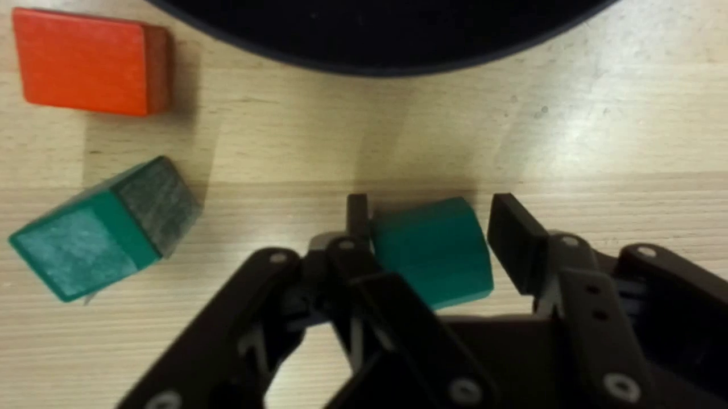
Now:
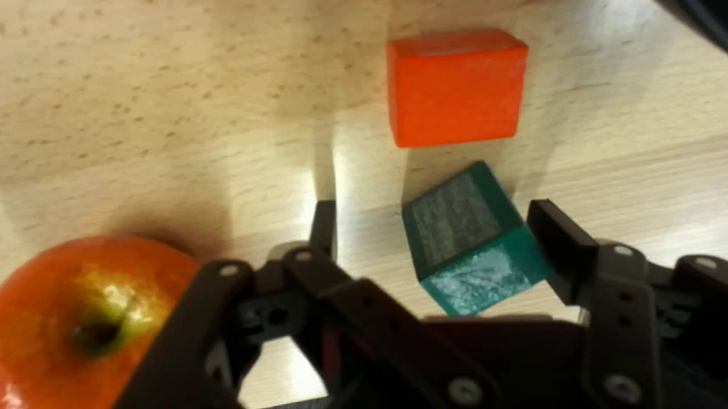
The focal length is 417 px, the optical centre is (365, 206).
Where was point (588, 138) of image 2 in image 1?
[269, 155]
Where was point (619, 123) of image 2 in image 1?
[297, 145]
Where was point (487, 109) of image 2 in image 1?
[111, 79]
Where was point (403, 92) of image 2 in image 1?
[20, 43]
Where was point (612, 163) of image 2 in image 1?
[300, 187]
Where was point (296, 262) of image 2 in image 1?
on the gripper
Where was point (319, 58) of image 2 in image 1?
out of view
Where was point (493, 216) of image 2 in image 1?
[105, 184]
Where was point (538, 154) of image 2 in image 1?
[222, 162]
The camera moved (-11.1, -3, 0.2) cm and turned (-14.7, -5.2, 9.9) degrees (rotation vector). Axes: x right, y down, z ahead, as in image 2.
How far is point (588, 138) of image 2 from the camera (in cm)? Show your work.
Match in image 1: (269, 155)
Lens distortion: small
Without the rotation = (269, 155) rotated by (14.7, 5.2, -9.9) degrees = (286, 58)
Parallax in x = 286 - 588 = -302 px
Pixels from centre = 286 - 365 = -79 px
Depth = (focal length · move right - pixels from centre · move ahead) / parallax = (417 · (-11.1) - (-79) · 0.2) / (-302) = (-4628.7 - (-15.8)) / (-302) = -4612.9 / (-302) = 15.3 cm
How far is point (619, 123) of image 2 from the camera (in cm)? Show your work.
Match in image 1: (297, 145)
Lens distortion: small
Without the rotation = (297, 145) rotated by (14.7, 5.2, -9.9) degrees = (312, 41)
Parallax in x = 312 - 619 = -307 px
Pixels from centre = 312 - 365 = -53 px
Depth = (focal length · move right - pixels from centre · move ahead) / parallax = (417 · (-11.1) - (-53) · 0.2) / (-307) = (-4628.7 - (-10.6)) / (-307) = -4618.1 / (-307) = 15.0 cm
